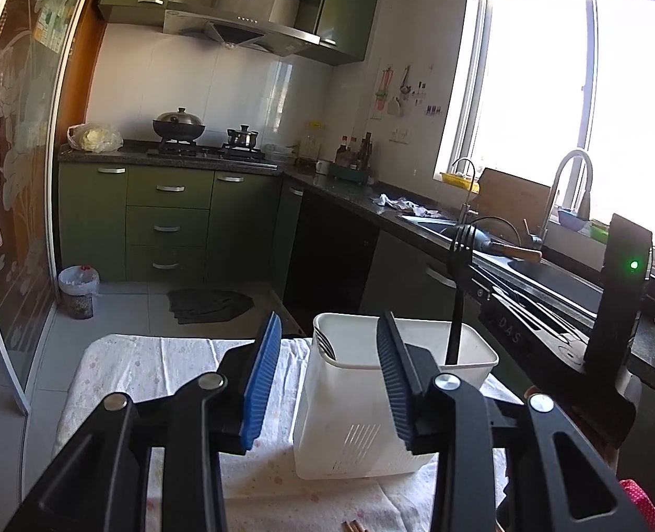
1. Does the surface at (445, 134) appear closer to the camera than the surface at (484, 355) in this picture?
no
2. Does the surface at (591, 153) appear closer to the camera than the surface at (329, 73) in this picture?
yes
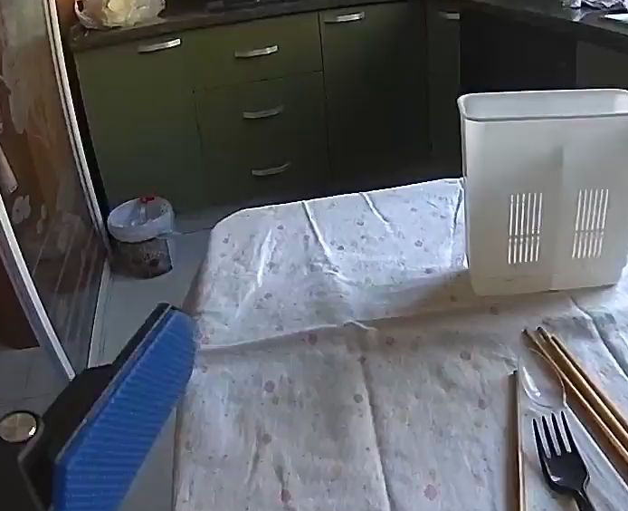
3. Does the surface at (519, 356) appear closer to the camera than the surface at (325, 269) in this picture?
yes
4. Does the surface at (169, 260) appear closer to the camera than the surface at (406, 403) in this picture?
no
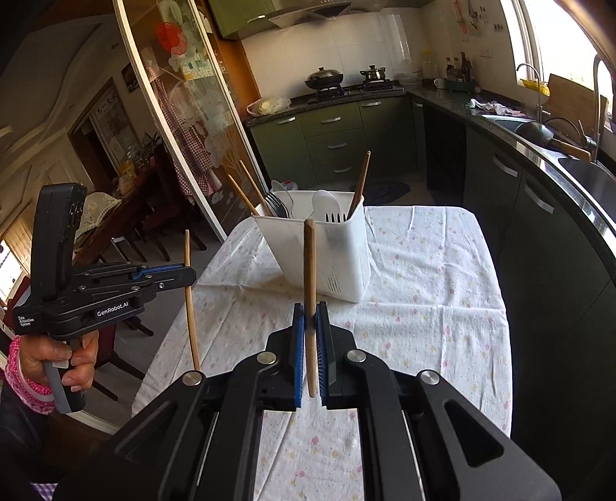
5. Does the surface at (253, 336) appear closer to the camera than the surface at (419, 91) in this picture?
yes
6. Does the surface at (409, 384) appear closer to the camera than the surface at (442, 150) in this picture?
yes
